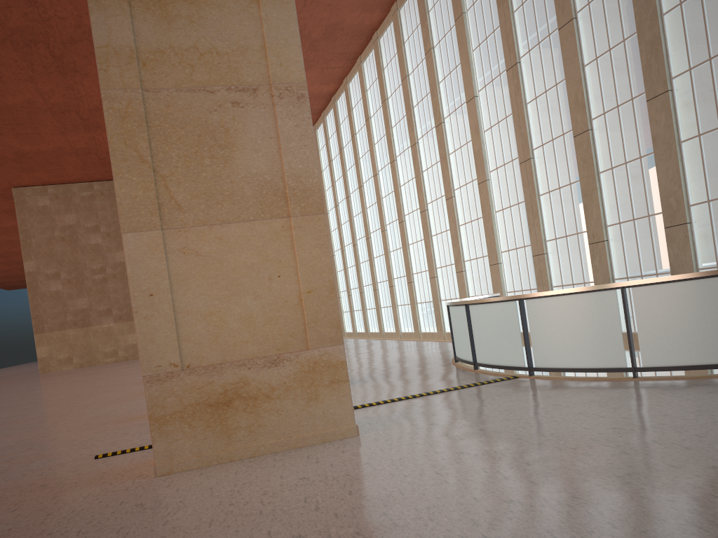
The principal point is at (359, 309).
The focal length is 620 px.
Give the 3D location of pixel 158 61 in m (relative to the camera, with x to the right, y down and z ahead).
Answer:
(-2.95, -3.65, 9.12)

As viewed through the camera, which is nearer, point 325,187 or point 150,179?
point 150,179

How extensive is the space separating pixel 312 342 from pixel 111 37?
209 inches

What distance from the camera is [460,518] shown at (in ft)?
18.2

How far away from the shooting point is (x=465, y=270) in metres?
29.0

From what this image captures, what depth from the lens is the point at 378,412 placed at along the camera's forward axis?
37.9 ft

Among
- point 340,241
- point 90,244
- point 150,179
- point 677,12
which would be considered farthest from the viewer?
point 90,244

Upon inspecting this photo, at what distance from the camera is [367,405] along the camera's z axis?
40.5ft

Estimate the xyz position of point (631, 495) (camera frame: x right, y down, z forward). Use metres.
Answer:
(2.42, 1.65, 5.50)

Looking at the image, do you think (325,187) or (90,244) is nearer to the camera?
(325,187)

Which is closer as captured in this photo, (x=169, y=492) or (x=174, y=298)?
(x=169, y=492)

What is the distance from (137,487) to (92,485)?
39.2 inches

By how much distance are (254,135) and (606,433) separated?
6.53m

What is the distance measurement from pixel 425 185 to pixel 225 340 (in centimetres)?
2439

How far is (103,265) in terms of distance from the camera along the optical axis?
59.1 m

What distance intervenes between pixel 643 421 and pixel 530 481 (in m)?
2.66

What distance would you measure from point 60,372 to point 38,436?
43212mm

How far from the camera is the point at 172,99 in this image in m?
9.16

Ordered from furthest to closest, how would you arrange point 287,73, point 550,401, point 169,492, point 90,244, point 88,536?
point 90,244
point 550,401
point 287,73
point 169,492
point 88,536

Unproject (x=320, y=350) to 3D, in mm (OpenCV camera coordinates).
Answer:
(-592, 636, 9617)

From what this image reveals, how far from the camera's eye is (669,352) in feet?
35.3

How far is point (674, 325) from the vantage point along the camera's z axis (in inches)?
419

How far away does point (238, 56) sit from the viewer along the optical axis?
945 cm
